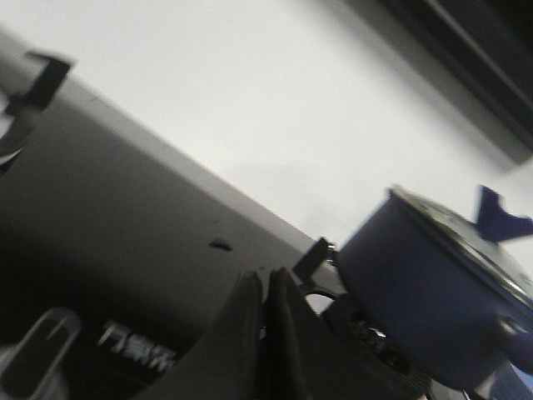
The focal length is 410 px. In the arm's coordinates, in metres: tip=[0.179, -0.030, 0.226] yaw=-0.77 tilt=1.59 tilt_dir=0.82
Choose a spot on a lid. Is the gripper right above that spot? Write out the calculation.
Lid: at (476, 241)
Spot straight below the gripper: below the image
Offset right in the image ≈ 0.175 m
Offset up in the image ≈ 0.185 m
Image right, in the arm's axes = (cos(yaw), sin(yaw)) = (cos(-0.77), sin(-0.77)) = (0.718, -0.696)
Image up, in the arm's axes = (-sin(yaw), cos(yaw)) = (0.696, 0.718)
Move = offset right × image right + offset up × image up = 0.175 × (0.718, -0.696) + 0.185 × (0.696, 0.718) = (0.254, 0.011) m
New position = tip + move = (0.179, -0.030) + (0.254, 0.011) = (0.433, -0.019) m
Length of the move = √(0.254² + 0.011²) = 0.254 m
Lined up (within 0.02 m)? 0.254 ≥ 0.02, so no
